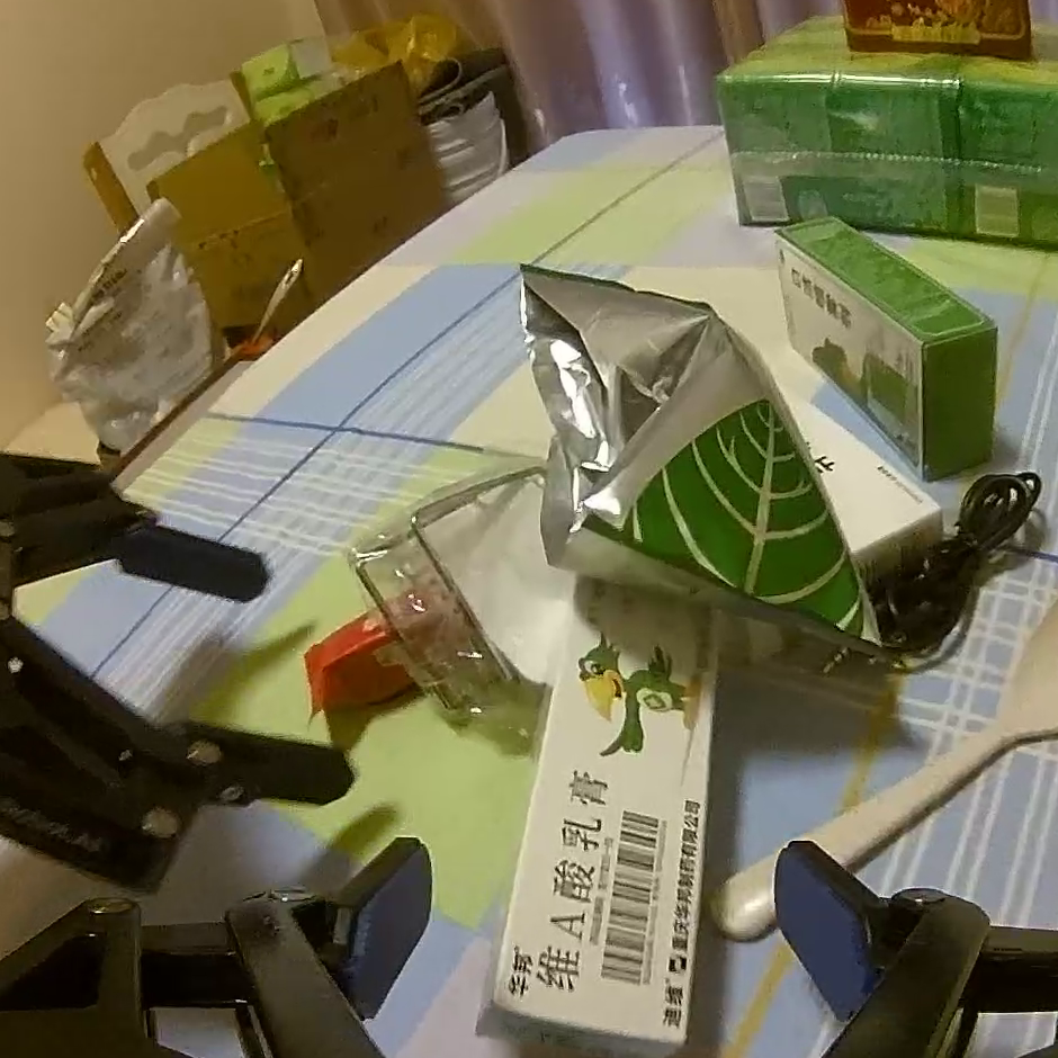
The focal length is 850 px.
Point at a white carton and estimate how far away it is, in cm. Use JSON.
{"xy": [600, 925], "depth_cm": 15.5}
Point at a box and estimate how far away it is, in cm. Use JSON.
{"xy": [906, 346], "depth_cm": 23.8}
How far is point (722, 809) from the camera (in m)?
0.205
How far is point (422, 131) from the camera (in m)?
1.174
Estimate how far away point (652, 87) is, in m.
1.253
